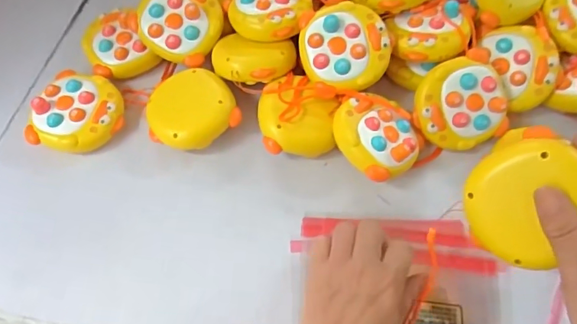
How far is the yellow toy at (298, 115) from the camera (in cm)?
44.8
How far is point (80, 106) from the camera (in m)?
0.443
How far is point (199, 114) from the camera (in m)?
0.445
